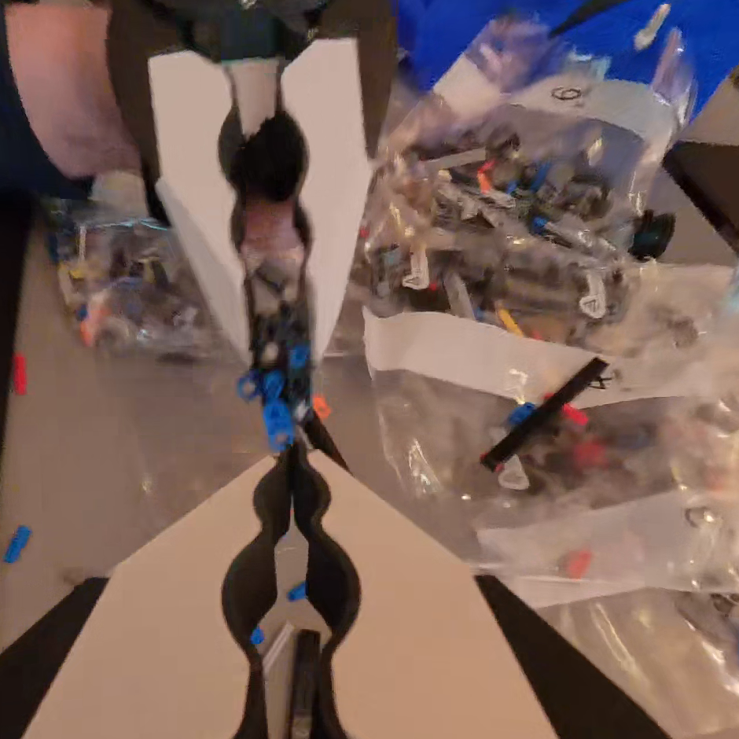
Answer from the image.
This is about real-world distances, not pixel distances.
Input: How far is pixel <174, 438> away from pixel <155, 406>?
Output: approx. 2.3cm
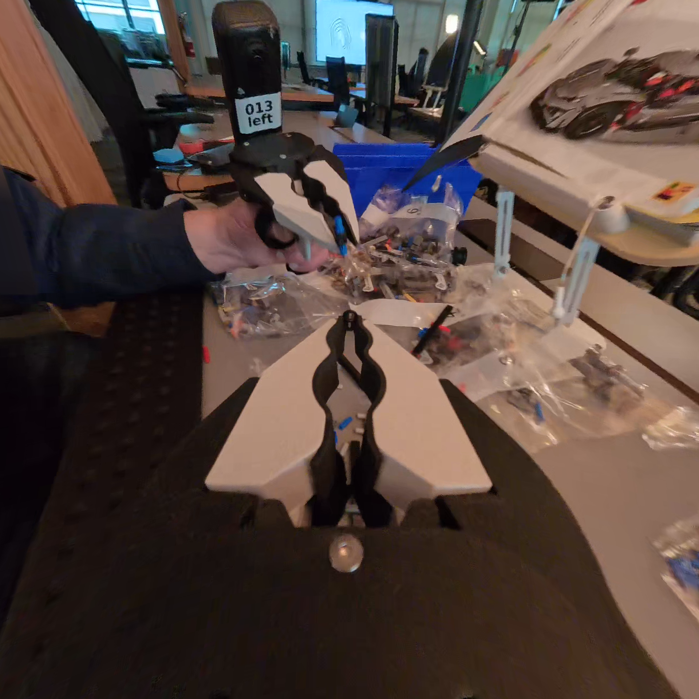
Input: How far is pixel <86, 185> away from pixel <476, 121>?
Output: approx. 73.9cm
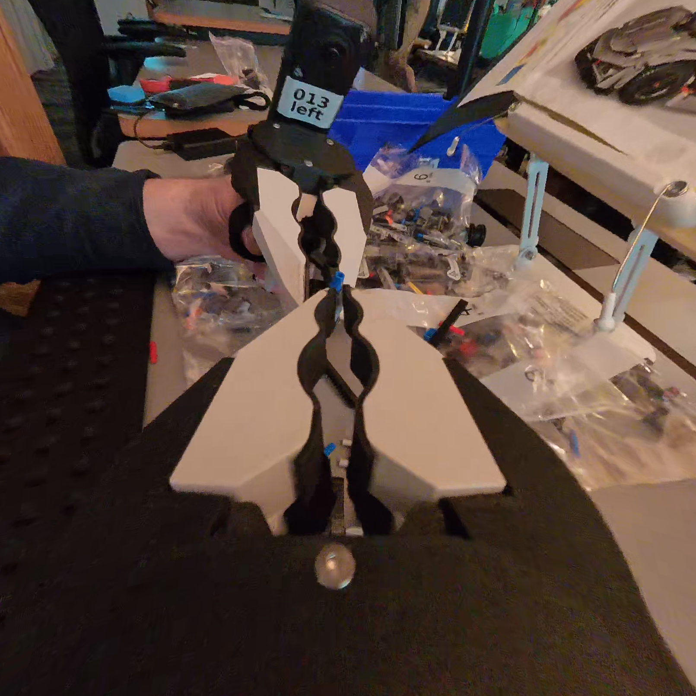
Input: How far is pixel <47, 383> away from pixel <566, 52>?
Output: approx. 52.7cm
